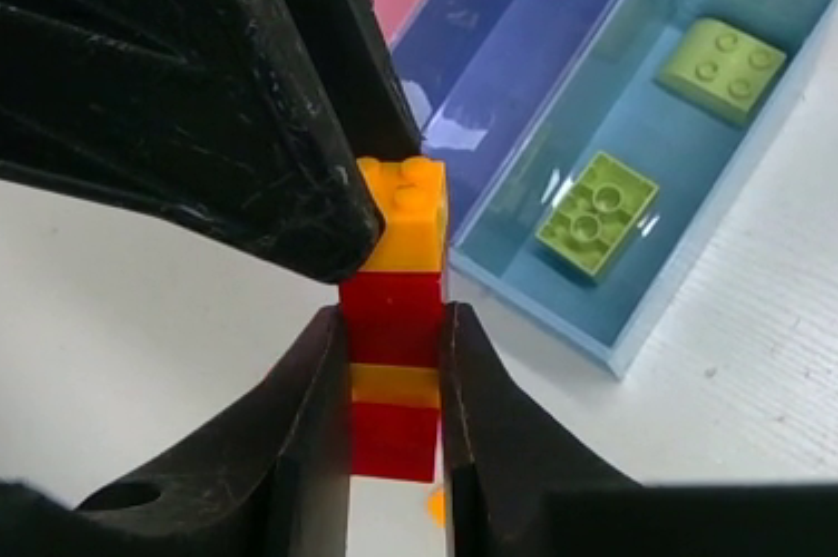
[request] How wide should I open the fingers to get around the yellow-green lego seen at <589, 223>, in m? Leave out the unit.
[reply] 0.033
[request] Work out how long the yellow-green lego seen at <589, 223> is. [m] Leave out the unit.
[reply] 0.048
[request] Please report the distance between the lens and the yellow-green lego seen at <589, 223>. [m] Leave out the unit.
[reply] 0.384
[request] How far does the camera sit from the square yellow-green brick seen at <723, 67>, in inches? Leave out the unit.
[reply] 15.1
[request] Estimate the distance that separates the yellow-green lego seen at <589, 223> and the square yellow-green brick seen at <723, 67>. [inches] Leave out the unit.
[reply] 3.5
